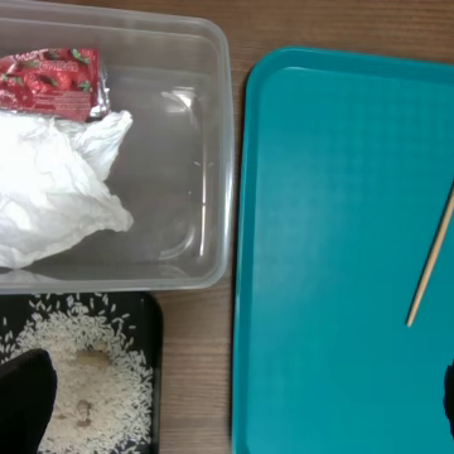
How far from the tips of my gripper is the red wrapper? (Unit: m)
It's 0.315 meters.

